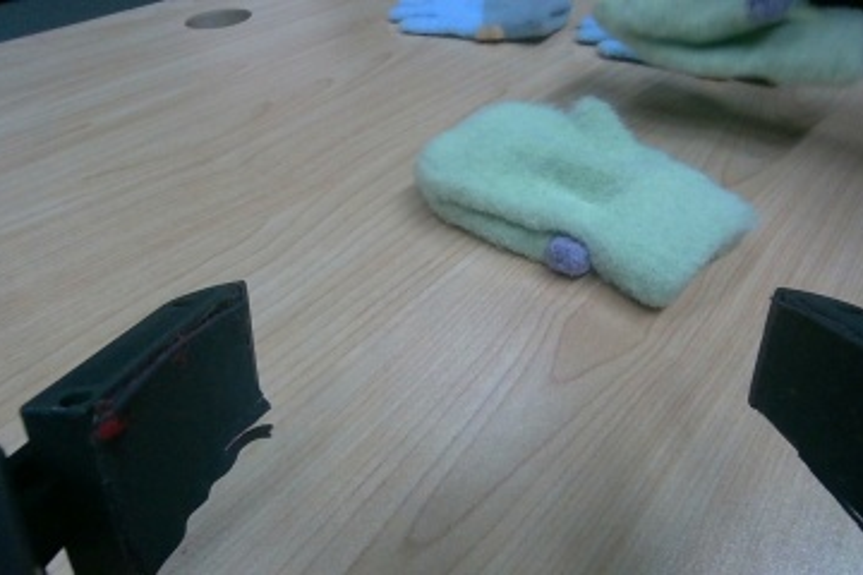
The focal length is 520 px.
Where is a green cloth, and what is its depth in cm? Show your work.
Position in the image: (538, 173)
Endpoints: (455, 127), (713, 255)
Size in pixels = √((713 - 455)² + (255 - 127)²) = 288 px
Actual size ≈ 10.5 cm
Depth = focal length × actual size / size in pixels = 520 × 10.5 / 288 = 19.0 cm
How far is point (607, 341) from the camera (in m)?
0.16
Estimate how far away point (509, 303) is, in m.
0.17
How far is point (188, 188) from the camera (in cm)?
22.9
